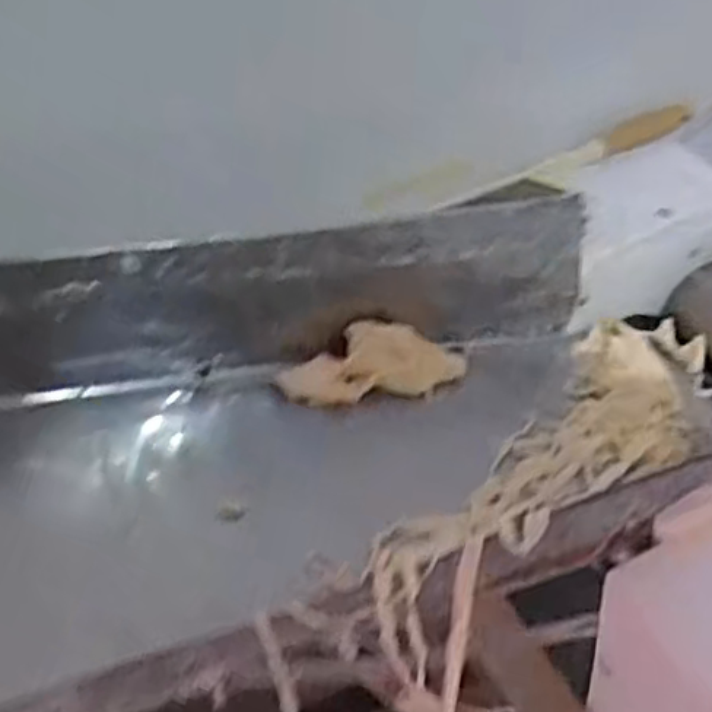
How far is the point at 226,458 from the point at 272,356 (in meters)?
0.084

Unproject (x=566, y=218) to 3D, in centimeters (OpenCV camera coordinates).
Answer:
(17.9, -11.7, 79.4)

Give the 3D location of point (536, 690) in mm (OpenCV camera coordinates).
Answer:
(185, 343, 952)

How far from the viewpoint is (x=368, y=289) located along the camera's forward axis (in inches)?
28.48

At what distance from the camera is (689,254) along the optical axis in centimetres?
87.4

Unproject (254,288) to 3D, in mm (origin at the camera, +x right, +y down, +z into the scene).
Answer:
(-72, -48, 666)

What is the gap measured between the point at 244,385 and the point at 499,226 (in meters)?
0.239

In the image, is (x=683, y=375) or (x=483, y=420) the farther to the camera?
(x=683, y=375)

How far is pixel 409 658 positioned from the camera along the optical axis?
1.738ft

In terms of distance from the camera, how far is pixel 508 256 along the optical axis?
0.765m

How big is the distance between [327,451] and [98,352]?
0.179 meters

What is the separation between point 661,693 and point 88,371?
17.56 inches

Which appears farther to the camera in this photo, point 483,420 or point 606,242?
point 606,242

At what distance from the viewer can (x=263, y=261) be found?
0.660 m

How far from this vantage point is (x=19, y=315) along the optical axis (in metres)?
0.605

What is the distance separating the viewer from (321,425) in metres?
0.694

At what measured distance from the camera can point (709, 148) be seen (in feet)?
3.503

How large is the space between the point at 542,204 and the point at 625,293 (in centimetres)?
14.4

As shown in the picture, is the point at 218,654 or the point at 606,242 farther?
the point at 606,242

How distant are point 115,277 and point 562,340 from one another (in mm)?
412

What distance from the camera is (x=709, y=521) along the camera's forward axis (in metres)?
0.604

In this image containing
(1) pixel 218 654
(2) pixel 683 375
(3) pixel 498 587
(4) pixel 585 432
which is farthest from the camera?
(2) pixel 683 375

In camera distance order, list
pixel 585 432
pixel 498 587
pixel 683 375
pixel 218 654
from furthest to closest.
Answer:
pixel 683 375
pixel 585 432
pixel 498 587
pixel 218 654
